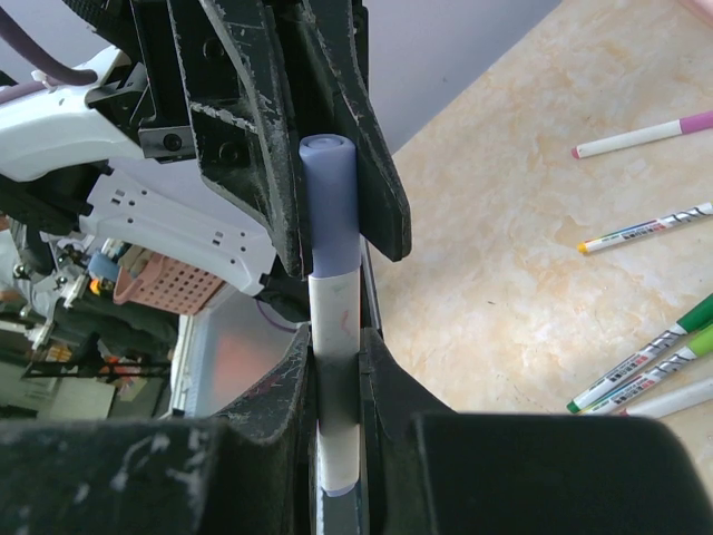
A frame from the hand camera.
Query: Does the gap between the lens and point (x=287, y=389) exceed 20 cm? True or false?
Result: false
Query: Does the gap between the lens and point (x=240, y=412) exceed 9.8 cm? True or false?
Result: false
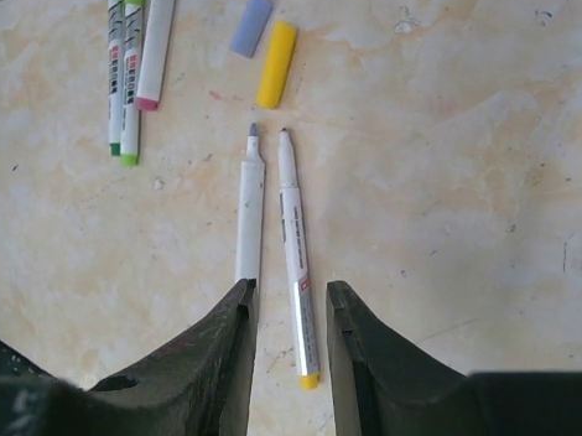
Query: Does the gap between the lens and point (x=196, y=204) exceed 10 cm? True or false?
Result: true
Query: Does the gap between the lens and point (x=438, y=219) exceed 9 cm? True or false?
Result: true
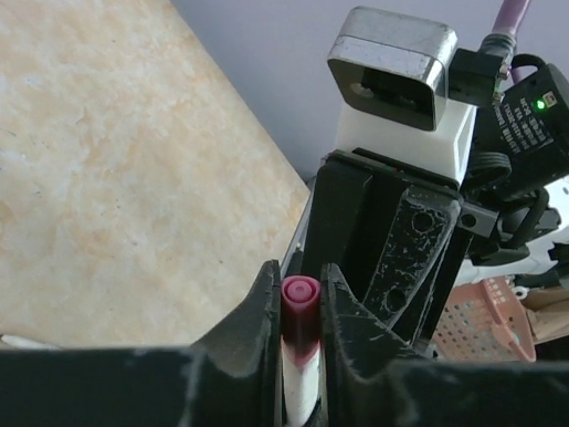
Query: Does the gap between the lens and point (x=391, y=176) exceed 10 cm? True or false?
Result: true
Query: Does the gap between the lens and point (x=453, y=196) exceed 28 cm? True or false?
Result: false
